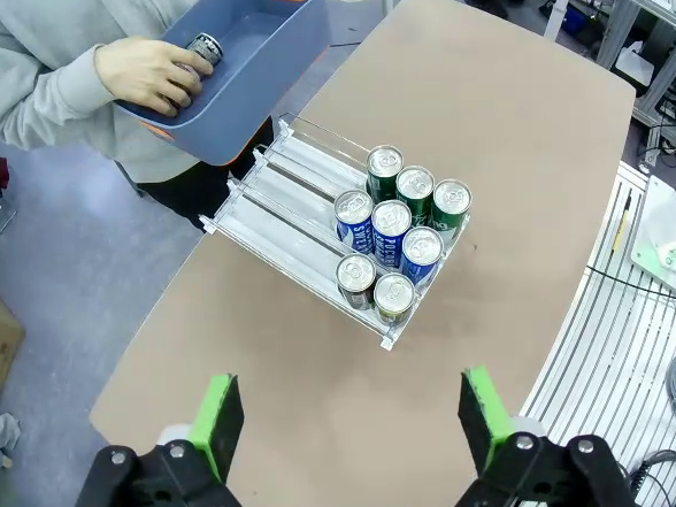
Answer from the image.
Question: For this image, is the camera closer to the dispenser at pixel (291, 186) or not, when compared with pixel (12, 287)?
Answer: yes

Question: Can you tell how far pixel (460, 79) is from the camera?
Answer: about 0.761 m

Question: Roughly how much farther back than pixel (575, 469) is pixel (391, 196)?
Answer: about 0.504 m

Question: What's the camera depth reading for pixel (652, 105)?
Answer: about 1.388 m

